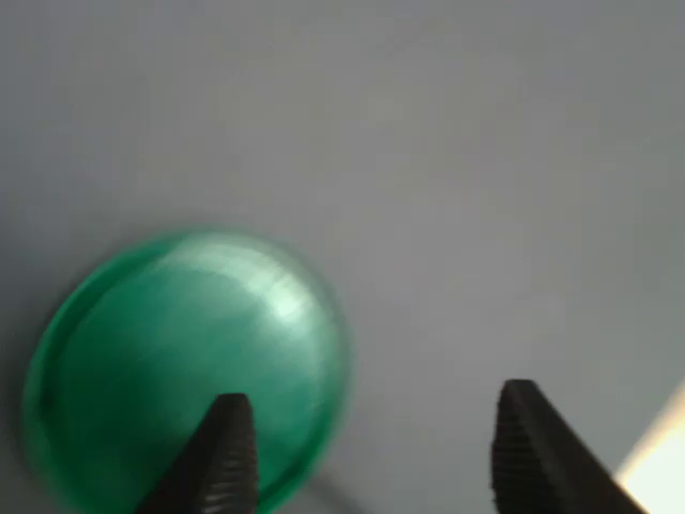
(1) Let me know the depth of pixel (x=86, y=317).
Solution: 17.5 centimetres
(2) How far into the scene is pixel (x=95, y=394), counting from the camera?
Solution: 17.8 centimetres
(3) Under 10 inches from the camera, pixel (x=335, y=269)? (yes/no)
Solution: Yes
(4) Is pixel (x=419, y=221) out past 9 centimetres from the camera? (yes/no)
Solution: Yes
